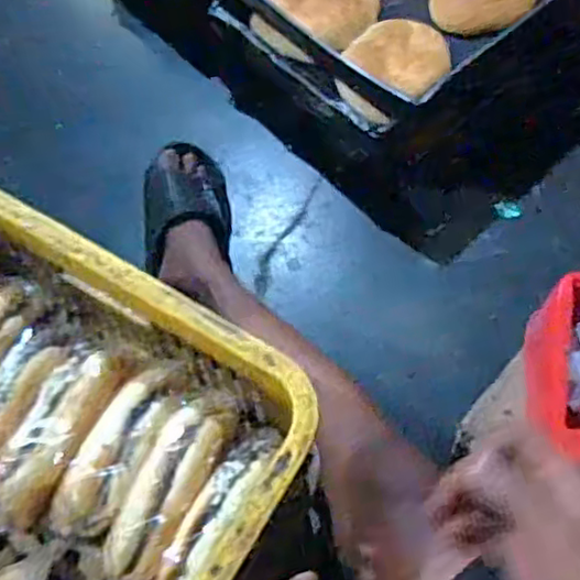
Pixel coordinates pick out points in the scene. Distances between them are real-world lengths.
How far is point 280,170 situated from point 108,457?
626mm

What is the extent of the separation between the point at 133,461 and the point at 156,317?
0.101 m

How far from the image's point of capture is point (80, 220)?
1345mm

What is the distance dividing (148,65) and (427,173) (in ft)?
2.017

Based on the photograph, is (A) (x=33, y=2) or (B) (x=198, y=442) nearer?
(B) (x=198, y=442)

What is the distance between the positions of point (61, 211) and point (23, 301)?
75.0cm

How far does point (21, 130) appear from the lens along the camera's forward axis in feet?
4.327

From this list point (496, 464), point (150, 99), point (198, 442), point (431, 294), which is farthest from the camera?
point (150, 99)

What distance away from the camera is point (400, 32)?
38.89 inches

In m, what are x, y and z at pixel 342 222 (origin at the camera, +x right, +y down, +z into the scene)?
(0.076, -0.096, 1.028)

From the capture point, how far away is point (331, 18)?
0.993 meters

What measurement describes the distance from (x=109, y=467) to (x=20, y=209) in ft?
0.660

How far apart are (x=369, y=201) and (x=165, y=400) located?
1.723 ft

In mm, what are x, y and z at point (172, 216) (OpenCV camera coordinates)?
(-148, -97, 948)

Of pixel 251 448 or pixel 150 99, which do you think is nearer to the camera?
pixel 251 448

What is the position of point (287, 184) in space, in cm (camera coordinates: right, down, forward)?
(-0.2, -15.8, 107.5)

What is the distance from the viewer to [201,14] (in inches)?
43.15

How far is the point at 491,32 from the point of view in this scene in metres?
0.965

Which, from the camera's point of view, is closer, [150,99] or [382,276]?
[382,276]

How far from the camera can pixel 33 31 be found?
1330mm

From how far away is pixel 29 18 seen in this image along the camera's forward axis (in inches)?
52.48

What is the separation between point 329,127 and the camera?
1014mm

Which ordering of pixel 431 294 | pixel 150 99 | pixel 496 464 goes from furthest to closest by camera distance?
pixel 150 99 > pixel 431 294 > pixel 496 464
